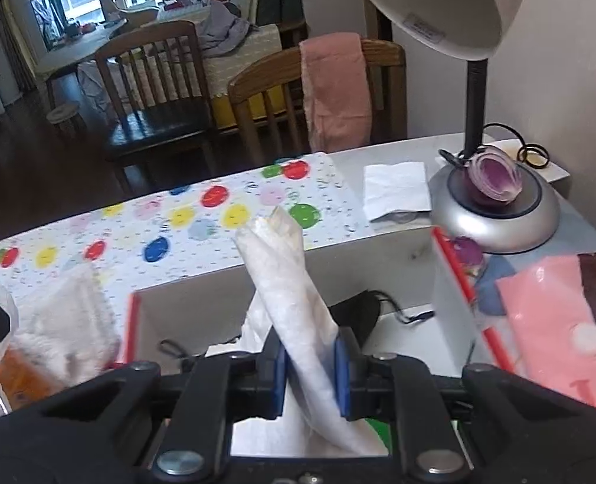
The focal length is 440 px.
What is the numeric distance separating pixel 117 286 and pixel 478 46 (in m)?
0.472

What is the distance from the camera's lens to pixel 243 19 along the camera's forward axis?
1662 millimetres

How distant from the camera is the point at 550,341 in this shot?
352 mm

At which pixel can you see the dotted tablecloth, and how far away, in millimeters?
(204, 233), 561 millimeters

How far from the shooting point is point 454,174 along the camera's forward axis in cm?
51.9

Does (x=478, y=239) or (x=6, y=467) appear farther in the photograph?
(x=478, y=239)

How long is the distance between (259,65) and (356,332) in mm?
758

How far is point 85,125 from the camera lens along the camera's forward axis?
9.127 ft

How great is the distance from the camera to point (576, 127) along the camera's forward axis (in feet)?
1.612

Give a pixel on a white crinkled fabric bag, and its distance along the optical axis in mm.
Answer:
(290, 298), 134 mm

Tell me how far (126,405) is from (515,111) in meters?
0.706

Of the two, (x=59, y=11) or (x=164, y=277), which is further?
(x=59, y=11)

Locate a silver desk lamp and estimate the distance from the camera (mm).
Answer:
(493,209), 461 mm

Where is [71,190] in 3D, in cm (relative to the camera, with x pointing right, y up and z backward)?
(-123.2, 27.1, -215.4)

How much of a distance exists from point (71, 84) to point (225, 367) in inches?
148.68

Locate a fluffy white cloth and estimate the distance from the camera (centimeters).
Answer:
(68, 321), 47.5 centimeters

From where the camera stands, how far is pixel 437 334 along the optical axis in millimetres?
396

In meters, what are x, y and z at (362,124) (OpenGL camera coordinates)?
(0.156, 0.284, -1.034)

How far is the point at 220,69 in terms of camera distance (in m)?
1.732

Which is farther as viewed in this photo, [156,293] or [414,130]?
[414,130]

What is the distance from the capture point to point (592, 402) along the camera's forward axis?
11.35 inches
